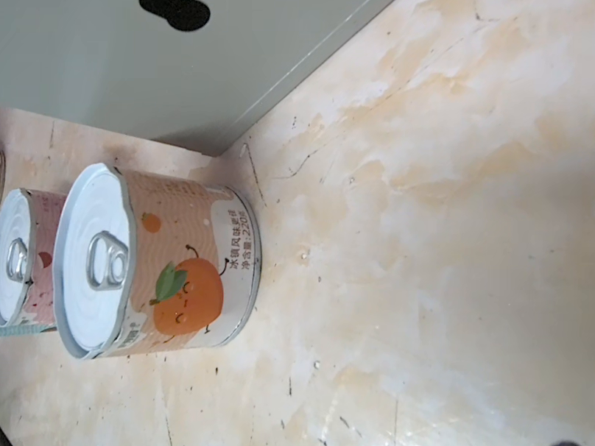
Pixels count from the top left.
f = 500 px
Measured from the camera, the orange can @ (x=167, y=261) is 19 cm away.
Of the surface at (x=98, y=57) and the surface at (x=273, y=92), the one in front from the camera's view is the surface at (x=98, y=57).
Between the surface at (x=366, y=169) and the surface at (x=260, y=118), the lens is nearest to the surface at (x=366, y=169).
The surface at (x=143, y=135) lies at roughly 22 cm from the camera.
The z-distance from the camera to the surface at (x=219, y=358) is 24 cm.
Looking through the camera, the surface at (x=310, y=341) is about 20 cm away.
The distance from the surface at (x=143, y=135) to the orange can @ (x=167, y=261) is 6 cm.
